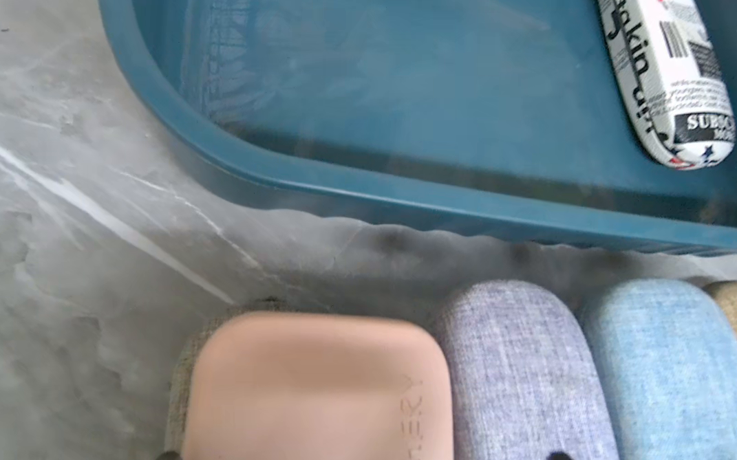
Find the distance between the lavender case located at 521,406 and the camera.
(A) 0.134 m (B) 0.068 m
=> A
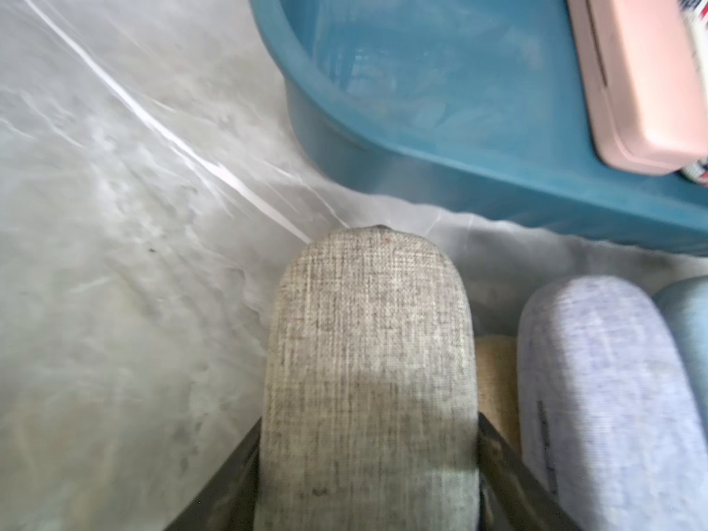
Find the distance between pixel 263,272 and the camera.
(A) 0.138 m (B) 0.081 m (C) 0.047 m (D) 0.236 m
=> A
